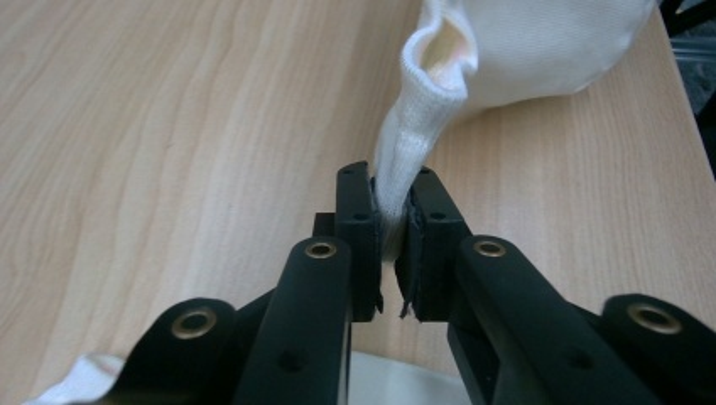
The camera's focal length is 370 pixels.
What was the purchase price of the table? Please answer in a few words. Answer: The photo cannot show that.
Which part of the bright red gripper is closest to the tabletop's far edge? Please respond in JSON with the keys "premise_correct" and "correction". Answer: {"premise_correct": false, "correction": "The gripper is black, not bright red."}
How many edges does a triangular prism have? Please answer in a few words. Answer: Nine edges
Is the spot at [620, 243] farther from the camera than the ribbed cuff at [406, 152], or is it the other way around? Answer: The spot at [620, 243].
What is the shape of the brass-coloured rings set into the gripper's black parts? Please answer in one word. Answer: Circular
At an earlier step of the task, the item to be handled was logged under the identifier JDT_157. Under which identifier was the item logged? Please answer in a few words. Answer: The identifier JDT_157
